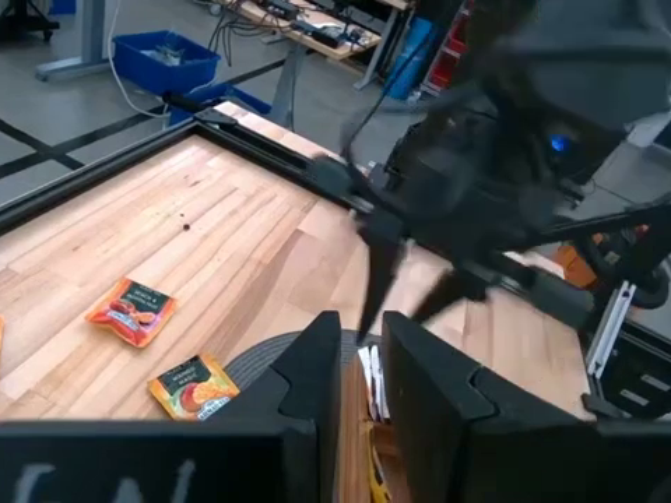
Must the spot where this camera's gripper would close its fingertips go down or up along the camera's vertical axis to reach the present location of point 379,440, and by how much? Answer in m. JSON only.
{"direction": "down", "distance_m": 0.149}

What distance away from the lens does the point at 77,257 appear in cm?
48.1

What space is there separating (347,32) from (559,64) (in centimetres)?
217.8

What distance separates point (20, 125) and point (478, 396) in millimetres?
2531

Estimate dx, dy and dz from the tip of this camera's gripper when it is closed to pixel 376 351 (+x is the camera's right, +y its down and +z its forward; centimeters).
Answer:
(3.3, 7.6, 32.7)

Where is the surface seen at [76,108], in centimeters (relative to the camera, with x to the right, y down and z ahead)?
(-135.4, -74.8, 230.9)

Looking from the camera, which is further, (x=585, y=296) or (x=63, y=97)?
(x=63, y=97)

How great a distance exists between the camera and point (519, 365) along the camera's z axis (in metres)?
0.623

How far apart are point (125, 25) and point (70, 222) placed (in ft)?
10.527

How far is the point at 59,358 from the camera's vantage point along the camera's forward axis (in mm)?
389

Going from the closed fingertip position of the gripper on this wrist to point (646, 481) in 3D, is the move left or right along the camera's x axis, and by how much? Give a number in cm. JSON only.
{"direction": "right", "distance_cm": 1.7}

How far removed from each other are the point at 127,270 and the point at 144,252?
0.122 feet

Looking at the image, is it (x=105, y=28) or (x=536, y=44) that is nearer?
(x=536, y=44)

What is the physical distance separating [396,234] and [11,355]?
346 mm

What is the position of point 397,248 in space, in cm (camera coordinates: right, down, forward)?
(3.6, -0.2, 26.9)

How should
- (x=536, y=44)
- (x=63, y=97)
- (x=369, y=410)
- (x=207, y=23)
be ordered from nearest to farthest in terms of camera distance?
1. (x=536, y=44)
2. (x=369, y=410)
3. (x=63, y=97)
4. (x=207, y=23)

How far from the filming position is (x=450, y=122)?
25.6 centimetres

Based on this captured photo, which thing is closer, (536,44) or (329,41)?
(536,44)

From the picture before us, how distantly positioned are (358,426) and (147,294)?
0.258 metres

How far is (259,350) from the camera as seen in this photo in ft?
1.563

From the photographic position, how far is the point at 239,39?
405.1 cm

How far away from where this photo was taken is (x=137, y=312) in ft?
1.494

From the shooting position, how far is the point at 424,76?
4475 mm

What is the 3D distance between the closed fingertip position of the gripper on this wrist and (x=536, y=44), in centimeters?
14.5

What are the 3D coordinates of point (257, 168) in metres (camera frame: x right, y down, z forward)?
(-0.133, -0.142, 0.770)

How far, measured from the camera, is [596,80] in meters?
0.183

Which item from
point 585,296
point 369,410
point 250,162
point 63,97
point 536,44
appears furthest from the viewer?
point 63,97
